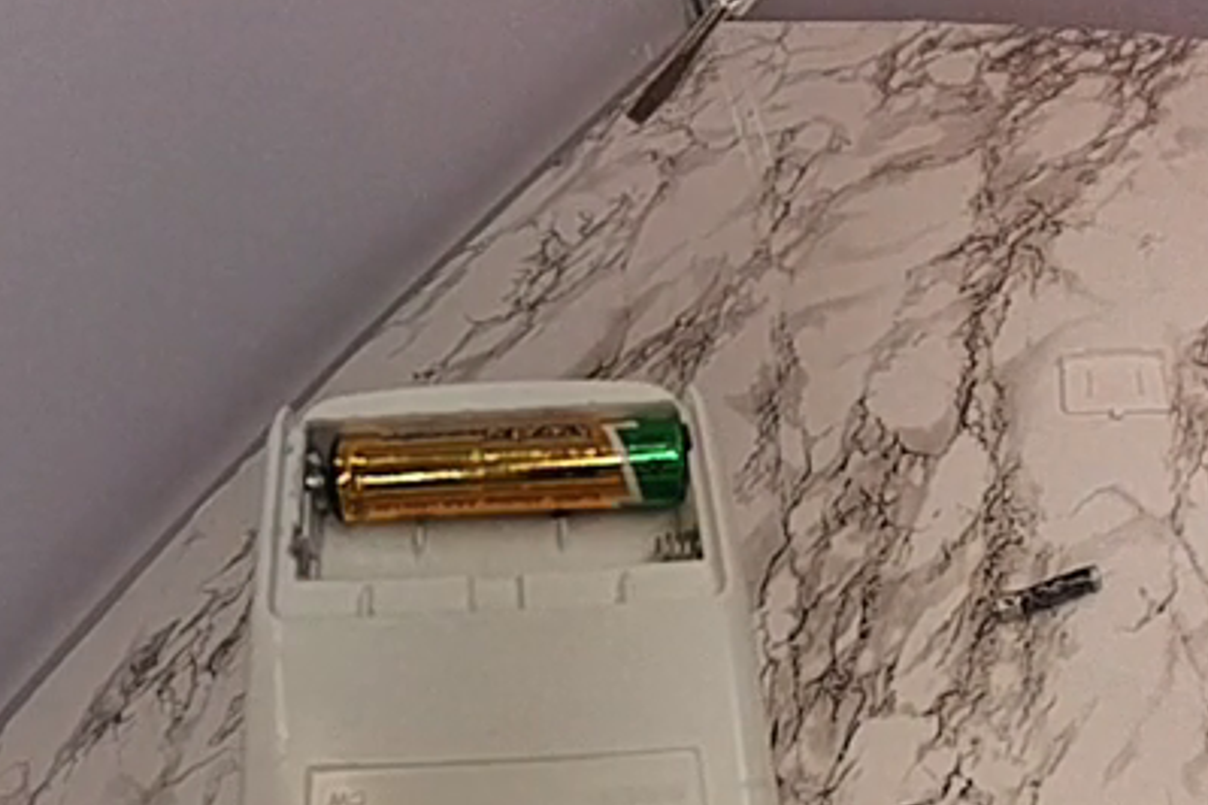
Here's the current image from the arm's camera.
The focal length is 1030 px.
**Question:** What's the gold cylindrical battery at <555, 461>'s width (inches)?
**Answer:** Around 0.5 inches.

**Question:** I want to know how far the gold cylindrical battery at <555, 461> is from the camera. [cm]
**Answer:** Around 11.9 centimeters.

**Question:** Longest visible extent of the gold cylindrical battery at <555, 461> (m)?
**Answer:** Around 0.044 meters.

